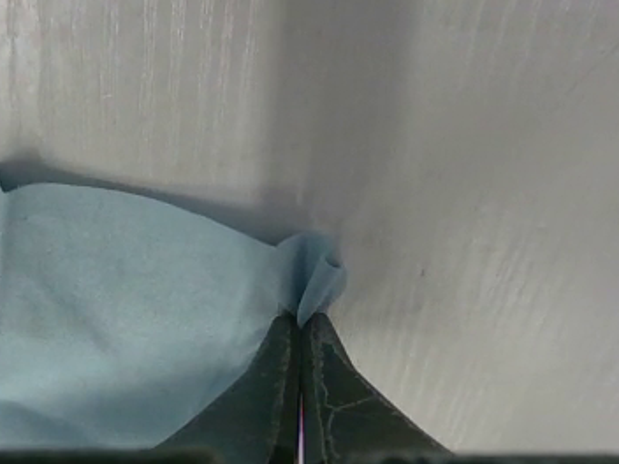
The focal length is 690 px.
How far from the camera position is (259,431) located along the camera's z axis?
0.08 meters

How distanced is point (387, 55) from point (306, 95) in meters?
0.01

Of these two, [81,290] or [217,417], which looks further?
[81,290]

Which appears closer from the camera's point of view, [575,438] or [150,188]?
[150,188]

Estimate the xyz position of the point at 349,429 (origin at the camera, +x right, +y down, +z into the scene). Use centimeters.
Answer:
(0.5, 2.4, 8.4)

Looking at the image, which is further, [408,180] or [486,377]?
[486,377]

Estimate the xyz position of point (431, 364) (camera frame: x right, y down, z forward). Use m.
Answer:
(0.029, 0.032, 0.163)

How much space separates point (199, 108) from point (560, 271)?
84 millimetres

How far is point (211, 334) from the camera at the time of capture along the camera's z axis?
148 mm

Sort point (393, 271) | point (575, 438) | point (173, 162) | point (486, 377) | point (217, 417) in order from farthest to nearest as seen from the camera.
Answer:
1. point (575, 438)
2. point (486, 377)
3. point (393, 271)
4. point (173, 162)
5. point (217, 417)

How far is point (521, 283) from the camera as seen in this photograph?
148mm

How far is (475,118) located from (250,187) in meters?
0.04

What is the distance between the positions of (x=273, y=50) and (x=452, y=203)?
46 millimetres

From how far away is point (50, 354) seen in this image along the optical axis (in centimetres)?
14.8

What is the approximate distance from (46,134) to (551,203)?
9.5cm

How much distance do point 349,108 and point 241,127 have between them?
0.02 meters

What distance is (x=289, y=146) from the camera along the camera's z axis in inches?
4.82

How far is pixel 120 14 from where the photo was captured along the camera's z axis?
105mm

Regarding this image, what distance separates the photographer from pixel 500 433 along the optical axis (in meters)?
0.18

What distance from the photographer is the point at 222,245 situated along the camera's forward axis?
0.438 feet

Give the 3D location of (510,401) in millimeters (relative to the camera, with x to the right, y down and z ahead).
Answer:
(51, 43, 174)

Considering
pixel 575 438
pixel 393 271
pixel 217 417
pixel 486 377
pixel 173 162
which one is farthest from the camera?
pixel 575 438

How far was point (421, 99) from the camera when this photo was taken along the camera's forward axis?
0.12 meters
